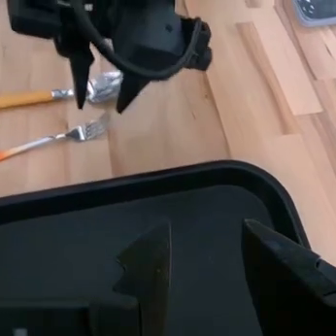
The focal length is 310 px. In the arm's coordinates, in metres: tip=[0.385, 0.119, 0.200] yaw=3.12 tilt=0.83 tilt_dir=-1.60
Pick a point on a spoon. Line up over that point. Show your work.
Spoon: at (38, 97)
Spot straight below the gripper: (190, 298)
Error right in the picture ≈ -0.187 m
Error up in the picture ≈ 0.231 m
Picture right, in the arm's axes = (cos(yaw), sin(yaw)) = (cos(3.12), sin(3.12)) = (-1.000, 0.022)
Picture up, in the arm's axes = (-sin(yaw), cos(yaw)) = (-0.022, -1.000)
Move = error right × picture right + error up × picture up = -0.187 × (-1.000, 0.022) + 0.231 × (-0.022, -1.000) = (0.182, -0.235) m
Target = tip + move = (0.385, 0.119) + (0.182, -0.235) = (0.567, -0.116) m
Distance to move = √(0.182² + (-0.235)²) = 0.297 m
Lined up before moving (within 0.02 m)? 0.297 ≥ 0.02, so no
